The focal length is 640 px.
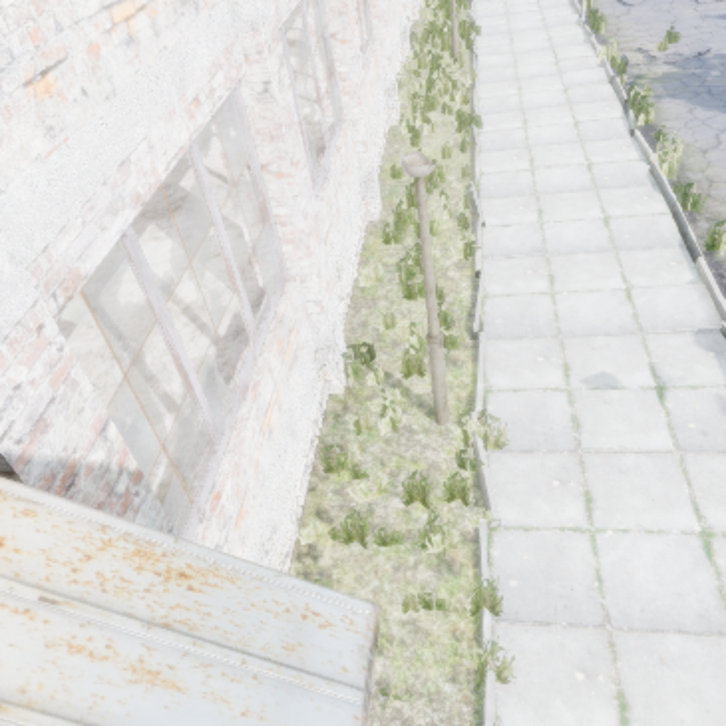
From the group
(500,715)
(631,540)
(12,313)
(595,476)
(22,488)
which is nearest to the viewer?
(22,488)

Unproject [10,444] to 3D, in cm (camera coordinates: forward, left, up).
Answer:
(244, 139, -32)

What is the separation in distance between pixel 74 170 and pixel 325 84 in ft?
25.6

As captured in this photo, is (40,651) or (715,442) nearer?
(40,651)

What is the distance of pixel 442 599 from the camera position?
580cm

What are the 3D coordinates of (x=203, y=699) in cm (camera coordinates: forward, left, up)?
(173, 44, -93)

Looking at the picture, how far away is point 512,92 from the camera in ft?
50.4

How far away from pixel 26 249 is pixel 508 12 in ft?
70.0

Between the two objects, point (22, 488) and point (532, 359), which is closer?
point (22, 488)

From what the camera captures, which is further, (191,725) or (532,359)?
(532,359)

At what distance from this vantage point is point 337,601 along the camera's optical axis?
82.1 inches

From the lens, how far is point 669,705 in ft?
16.8

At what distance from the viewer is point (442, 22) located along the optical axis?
68.4ft

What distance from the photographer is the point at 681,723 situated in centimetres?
503

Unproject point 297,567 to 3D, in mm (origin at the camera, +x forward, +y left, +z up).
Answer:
(6507, 691, -2103)

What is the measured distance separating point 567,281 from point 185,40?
6.63m

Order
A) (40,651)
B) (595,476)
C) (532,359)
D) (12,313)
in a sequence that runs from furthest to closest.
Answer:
(532,359)
(595,476)
(12,313)
(40,651)

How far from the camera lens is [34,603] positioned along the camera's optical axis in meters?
1.71

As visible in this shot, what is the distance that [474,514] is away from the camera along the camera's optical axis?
6.70 meters

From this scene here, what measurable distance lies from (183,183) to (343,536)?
7.55 metres

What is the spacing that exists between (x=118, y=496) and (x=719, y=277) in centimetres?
871

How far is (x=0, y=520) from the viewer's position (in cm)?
182

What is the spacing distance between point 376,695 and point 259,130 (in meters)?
5.25
